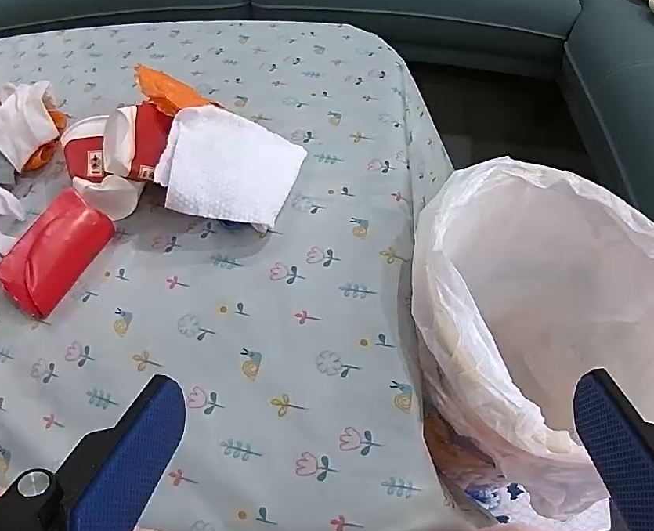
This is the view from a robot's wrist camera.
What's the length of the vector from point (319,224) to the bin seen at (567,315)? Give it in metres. 0.286m
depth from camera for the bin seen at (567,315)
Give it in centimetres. 46.6cm
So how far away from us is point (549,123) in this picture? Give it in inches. 45.6in
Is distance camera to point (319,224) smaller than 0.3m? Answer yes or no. no
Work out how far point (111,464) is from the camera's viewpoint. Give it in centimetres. 8.0cm
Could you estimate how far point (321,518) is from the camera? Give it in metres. 0.249m
